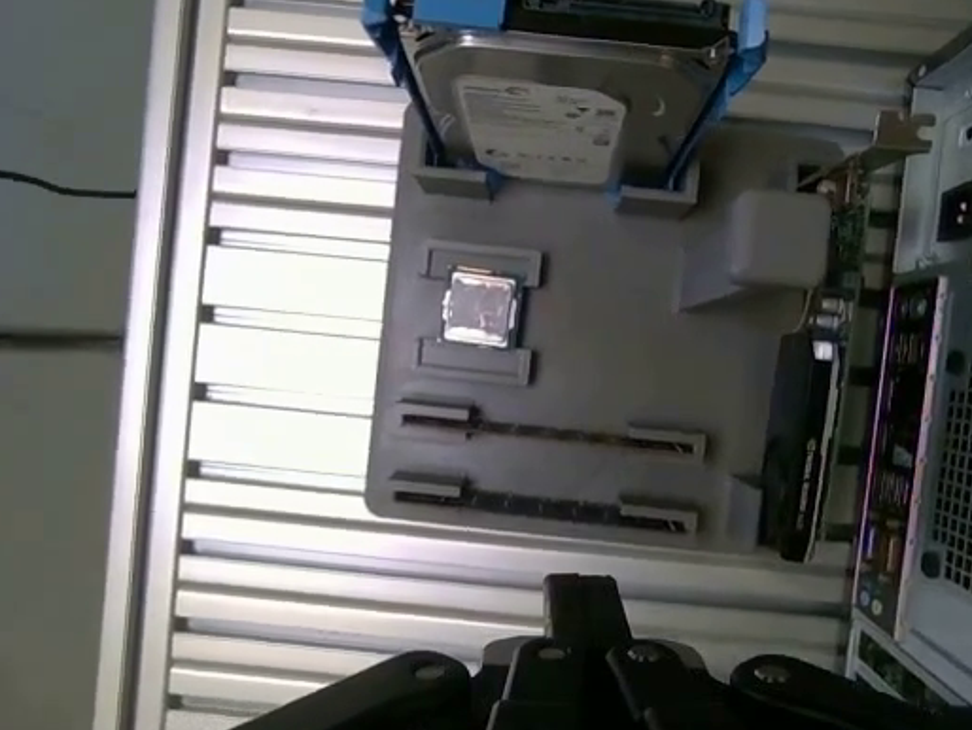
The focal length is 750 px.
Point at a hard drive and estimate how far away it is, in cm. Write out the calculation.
Pixel: (547, 84)
Edges: (387, 57), (729, 100)
Span in the image = sqrt((729 - 387)**2 + (100 - 57)**2) = 345 px
Actual span ~ 11.1 cm
Depth = focal length * actual span / span in the image = 750 * 11.1 / 345 = 24.1 cm
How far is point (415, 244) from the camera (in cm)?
36.2
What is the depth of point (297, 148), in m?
0.372
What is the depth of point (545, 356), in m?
0.363
